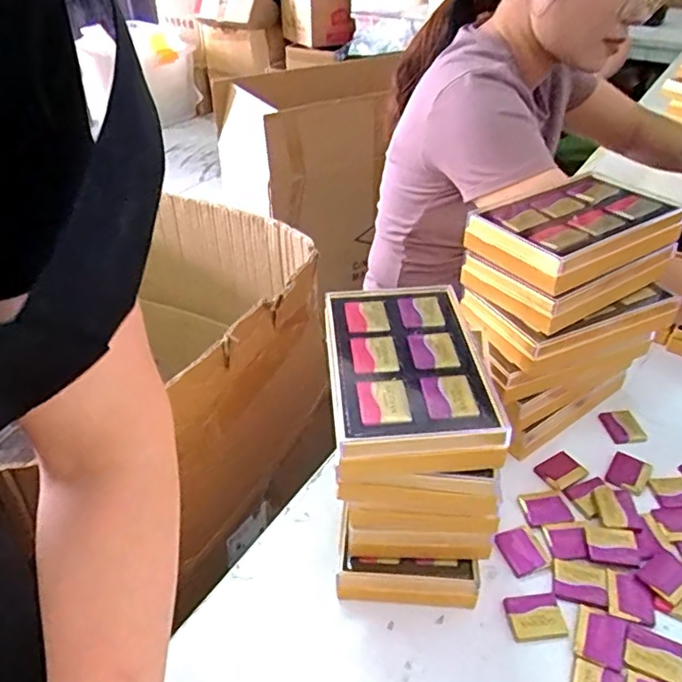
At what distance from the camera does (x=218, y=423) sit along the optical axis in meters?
0.625

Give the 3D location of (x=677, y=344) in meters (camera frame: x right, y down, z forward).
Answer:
(0.399, 0.004, 0.709)

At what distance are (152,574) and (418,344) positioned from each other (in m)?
0.231

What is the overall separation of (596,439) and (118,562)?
1.518 ft

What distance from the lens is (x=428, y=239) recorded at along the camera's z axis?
0.895 metres

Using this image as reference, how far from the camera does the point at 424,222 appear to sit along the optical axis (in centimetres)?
89.8

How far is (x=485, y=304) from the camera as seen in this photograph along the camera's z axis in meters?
0.548

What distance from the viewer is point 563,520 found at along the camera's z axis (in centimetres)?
51.2

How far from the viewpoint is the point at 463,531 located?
42.3 cm

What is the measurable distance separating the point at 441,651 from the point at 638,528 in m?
0.203

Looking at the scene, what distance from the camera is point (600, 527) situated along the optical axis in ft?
1.652

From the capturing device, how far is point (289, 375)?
0.701m

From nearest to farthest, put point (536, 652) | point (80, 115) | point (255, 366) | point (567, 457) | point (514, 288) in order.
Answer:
point (80, 115) → point (536, 652) → point (514, 288) → point (567, 457) → point (255, 366)

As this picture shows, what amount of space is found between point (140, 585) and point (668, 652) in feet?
1.201

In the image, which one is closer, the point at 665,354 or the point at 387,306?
the point at 387,306

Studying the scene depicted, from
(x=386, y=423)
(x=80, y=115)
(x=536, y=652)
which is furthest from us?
(x=536, y=652)

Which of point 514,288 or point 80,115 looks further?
point 514,288

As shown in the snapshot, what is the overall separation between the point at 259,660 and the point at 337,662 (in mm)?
57

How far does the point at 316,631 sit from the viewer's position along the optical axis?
449mm

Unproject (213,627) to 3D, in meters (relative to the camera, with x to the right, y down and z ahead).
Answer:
(-0.097, 0.219, 0.456)

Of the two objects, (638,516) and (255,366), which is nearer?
(638,516)

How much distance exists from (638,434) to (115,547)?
504mm

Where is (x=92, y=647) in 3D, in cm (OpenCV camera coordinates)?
(-12.4, 15.4, 29.9)
